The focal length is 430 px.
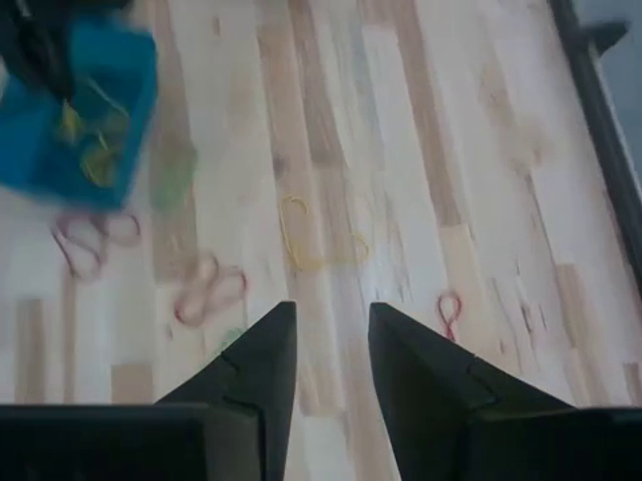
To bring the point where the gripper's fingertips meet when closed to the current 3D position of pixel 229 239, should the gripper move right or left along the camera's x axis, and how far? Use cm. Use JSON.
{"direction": "left", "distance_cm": 10.1}

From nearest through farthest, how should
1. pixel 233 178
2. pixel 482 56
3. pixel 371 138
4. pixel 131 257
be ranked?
pixel 131 257 → pixel 233 178 → pixel 371 138 → pixel 482 56

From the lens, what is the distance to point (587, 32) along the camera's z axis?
575 millimetres

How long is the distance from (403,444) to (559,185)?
54.0 centimetres

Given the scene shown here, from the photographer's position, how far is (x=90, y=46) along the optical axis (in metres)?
0.446

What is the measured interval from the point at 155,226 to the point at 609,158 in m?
0.543

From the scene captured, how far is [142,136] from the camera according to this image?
0.452m

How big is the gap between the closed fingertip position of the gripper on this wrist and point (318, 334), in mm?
343

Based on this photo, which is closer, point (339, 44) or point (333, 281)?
point (333, 281)

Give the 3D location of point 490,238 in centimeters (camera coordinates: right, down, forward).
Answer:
(19.1, -0.2, 50.4)

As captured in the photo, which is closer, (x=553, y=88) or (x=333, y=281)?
(x=333, y=281)

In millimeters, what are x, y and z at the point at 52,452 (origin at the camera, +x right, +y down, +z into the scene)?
(-23, 18, 35)

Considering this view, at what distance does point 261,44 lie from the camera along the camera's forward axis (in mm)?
520

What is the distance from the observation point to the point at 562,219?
0.526m

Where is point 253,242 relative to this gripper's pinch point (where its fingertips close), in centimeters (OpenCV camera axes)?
(-7.6, -1.7, 34.6)

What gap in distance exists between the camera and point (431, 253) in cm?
48.7

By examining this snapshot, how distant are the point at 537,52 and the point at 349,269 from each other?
1.297ft

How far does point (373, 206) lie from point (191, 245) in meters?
0.203

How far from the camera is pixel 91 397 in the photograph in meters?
0.390

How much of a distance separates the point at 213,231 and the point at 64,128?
7.71 inches

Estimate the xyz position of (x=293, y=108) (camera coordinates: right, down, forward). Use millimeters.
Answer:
(-33, -154, 505)

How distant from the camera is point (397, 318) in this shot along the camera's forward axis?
96mm

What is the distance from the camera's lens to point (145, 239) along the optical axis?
43.7cm

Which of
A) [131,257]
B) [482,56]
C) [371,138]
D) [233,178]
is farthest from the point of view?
[482,56]

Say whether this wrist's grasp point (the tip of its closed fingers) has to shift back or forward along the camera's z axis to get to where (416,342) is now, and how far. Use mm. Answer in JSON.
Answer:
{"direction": "back", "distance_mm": 27}

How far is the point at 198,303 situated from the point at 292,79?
284 millimetres

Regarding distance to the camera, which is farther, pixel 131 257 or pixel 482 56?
pixel 482 56
